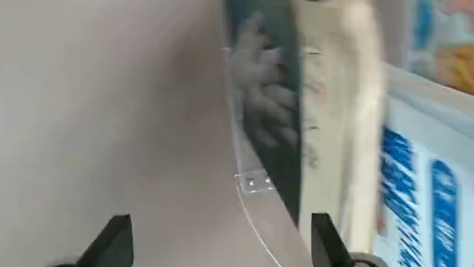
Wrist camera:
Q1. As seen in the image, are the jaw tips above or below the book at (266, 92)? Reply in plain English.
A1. The jaw tips appear below the book at (266, 92) in the image.

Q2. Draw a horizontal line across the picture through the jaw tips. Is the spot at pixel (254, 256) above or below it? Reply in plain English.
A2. The spot at pixel (254, 256) appears below the jaw tips in the picture.

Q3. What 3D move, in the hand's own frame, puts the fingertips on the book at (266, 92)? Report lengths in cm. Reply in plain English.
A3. I can touch the book at (266, 92) with my fingertips by moving 2.6 cm right, 4.0 cm up and 13.5 cm forward.

